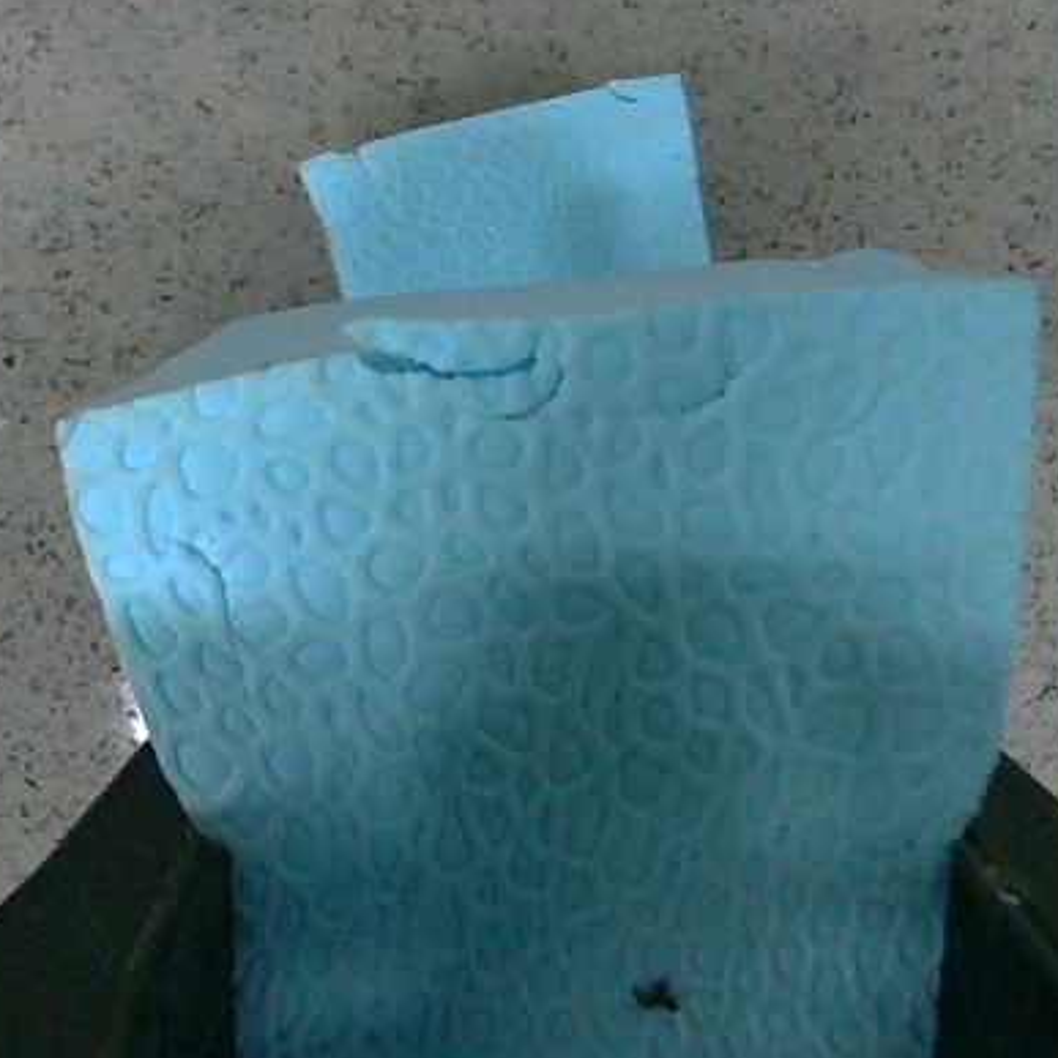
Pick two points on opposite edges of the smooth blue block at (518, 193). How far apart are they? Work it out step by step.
Real size ≈ 5.9 cm
Edge pixels: (322, 222), (693, 168)
Size in the image = √((693 - 322)² + (222 - 168)²) = 375 px
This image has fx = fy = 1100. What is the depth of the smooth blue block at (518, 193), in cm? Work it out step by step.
Distance from the camera = focal length × real size / size in the image = 1100 × 5.9 / 375 = 17.3 cm
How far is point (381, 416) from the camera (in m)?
0.065
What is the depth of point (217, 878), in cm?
6.8
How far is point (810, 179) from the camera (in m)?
0.230
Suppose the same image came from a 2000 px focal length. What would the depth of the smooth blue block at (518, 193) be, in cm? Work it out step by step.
Distance from the camera = focal length × real size / size in the image = 2000 × 5.9 / 375 = 31.5 cm
